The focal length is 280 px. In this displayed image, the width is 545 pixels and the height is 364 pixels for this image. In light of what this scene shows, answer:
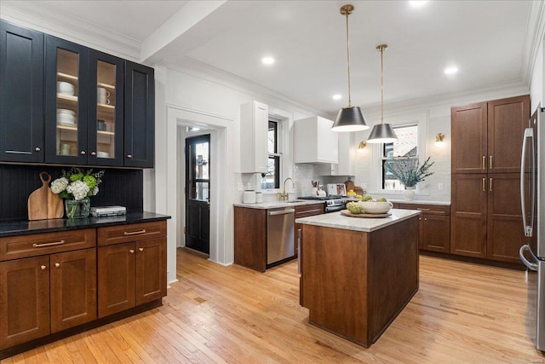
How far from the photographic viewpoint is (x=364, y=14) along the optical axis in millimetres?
2654

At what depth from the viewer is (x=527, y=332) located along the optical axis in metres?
2.38

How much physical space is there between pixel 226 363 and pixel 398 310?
5.69 feet

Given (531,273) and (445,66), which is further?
(445,66)

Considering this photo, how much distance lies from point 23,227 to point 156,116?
5.65ft

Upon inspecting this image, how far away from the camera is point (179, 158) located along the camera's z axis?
16.9ft

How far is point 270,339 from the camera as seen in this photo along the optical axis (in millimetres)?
2287

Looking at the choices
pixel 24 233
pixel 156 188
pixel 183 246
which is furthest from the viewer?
pixel 183 246

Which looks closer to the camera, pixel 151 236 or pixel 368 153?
pixel 151 236

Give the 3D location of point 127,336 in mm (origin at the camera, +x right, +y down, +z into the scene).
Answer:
(-1206, 1281, 2305)

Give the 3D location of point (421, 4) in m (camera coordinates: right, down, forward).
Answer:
(1.35, -1.60, 2.50)

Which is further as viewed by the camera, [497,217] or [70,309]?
[497,217]

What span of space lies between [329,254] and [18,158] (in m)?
2.67

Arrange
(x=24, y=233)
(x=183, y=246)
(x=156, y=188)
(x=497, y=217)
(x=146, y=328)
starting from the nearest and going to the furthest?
(x=24, y=233) < (x=146, y=328) < (x=156, y=188) < (x=497, y=217) < (x=183, y=246)

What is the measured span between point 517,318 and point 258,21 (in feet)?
12.4

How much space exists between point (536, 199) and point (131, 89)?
3.79m

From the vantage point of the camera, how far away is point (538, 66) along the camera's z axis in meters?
3.08

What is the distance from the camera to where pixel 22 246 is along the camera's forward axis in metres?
2.02

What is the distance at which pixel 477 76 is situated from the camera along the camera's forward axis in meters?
4.24

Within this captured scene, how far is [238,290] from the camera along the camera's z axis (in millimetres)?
3299

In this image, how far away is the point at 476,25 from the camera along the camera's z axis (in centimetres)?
283

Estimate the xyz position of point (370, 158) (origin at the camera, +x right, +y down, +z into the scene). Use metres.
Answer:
(2.16, -0.50, 6.09)

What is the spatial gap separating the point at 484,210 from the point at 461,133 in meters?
1.24
